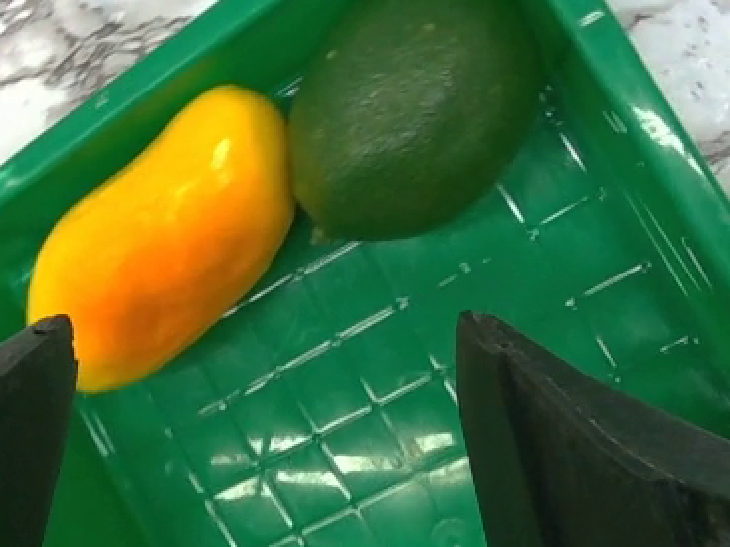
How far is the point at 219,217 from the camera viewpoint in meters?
0.230

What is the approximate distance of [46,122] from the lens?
0.978ft

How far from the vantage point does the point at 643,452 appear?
84mm

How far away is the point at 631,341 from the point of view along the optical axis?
261mm

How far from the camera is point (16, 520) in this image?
0.380 feet

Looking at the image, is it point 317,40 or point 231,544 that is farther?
point 231,544

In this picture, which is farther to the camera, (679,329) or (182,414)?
(182,414)

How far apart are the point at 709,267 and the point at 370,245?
11.1 centimetres

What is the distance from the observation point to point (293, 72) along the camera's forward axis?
25.5cm

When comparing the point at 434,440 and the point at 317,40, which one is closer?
the point at 317,40

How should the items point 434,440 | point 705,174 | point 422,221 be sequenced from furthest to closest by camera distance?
point 434,440, point 422,221, point 705,174

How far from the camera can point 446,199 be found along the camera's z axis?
21.9 centimetres

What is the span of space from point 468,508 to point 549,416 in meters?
0.190

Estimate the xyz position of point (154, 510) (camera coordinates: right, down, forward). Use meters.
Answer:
(-0.083, 0.093, 0.303)

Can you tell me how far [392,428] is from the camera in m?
0.281

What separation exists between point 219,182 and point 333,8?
62mm

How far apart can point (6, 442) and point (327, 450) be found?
0.603ft

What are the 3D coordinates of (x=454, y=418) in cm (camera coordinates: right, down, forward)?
(3.0, 5.0, 27.6)

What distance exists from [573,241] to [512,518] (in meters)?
0.157

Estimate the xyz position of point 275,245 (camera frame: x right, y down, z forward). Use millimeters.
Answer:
(-29, -9, 250)

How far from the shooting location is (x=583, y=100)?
22.6cm

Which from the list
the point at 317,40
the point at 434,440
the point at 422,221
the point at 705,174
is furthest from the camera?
the point at 434,440

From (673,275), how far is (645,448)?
183 mm
